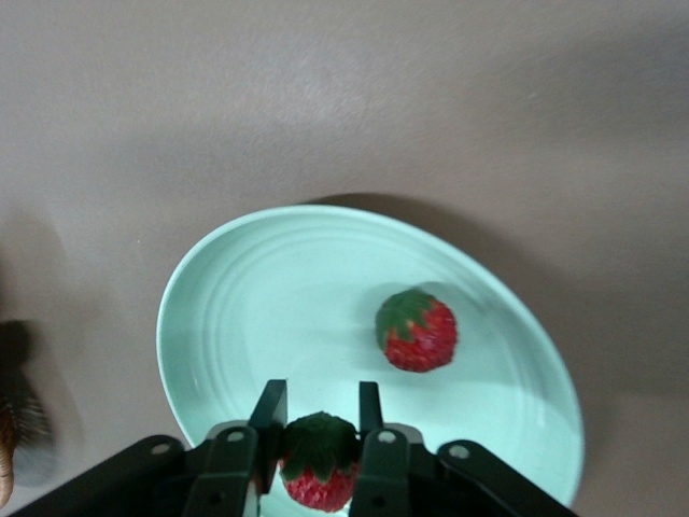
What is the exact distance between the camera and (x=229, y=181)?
195mm

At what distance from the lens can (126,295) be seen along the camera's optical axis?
249mm

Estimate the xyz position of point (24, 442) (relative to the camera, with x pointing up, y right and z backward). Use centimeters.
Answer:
(-15.5, -28.1, -36.0)

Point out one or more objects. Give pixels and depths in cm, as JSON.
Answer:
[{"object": "round pale mint-green shallow plate", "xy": [216, 324], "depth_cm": 21.9}]

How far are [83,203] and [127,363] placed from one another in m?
0.108

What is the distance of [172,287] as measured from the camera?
19.6cm

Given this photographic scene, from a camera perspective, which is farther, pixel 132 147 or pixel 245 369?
pixel 245 369

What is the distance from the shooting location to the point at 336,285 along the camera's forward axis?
190mm

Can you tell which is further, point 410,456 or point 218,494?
point 410,456

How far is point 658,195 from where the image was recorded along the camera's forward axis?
13.9cm

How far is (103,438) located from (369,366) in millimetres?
244

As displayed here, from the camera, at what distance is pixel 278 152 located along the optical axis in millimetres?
181

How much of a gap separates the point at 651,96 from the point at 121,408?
0.342 meters

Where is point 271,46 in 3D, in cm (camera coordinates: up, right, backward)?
(8.6, -3.0, -16.5)

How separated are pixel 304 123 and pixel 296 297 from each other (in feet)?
0.262

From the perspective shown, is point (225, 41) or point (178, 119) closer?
point (225, 41)

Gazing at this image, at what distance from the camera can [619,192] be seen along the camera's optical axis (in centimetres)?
14.3

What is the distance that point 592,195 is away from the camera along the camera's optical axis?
0.478ft
